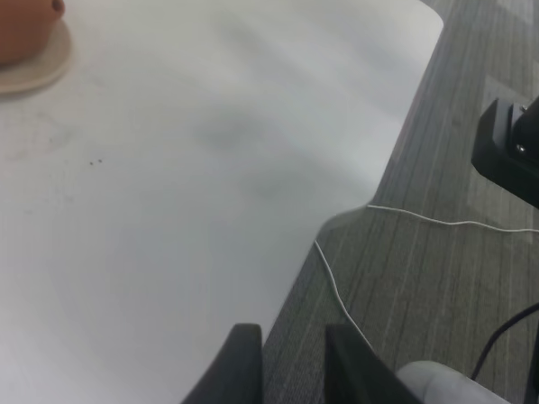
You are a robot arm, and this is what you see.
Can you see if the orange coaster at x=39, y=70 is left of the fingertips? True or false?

true

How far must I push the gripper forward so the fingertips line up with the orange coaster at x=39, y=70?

About 22.3 centimeters.

